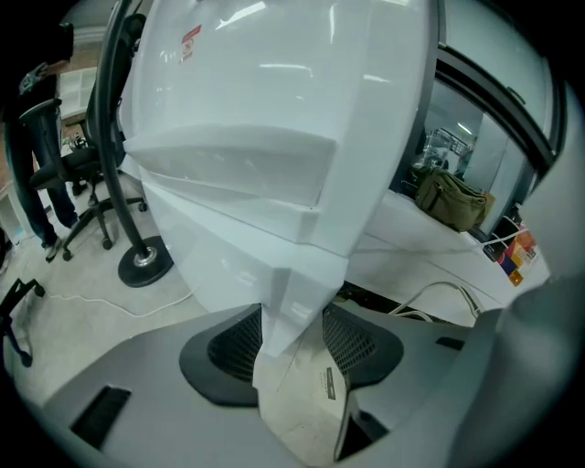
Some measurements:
Input: Which one is more distant from the lens: the spot at (391, 344) or the spot at (298, 299)?
Output: spot at (298, 299)
Input: what depth is the spot at (297, 302) at
Use cm. A rough figure will do. Just the number.
Output: 10
Input: Depth to the spot at (256, 245), please. Use cm. A rough figure will do. Just the number.
Output: 9
Input: how far is it the spot at (391, 344) to the spot at (288, 234)
Use cm. A rough figure will do. Just the number.
Output: 9
Input: Please tell me the depth of the spot at (315, 301) as seen from the camera. Use cm. A rough figure will do. Just the number.
Output: 9
Input: What is the direct line distance between the spot at (256, 245) and the spot at (297, 302)? Use cm. A rough figure will do. Just the number.
Output: 5
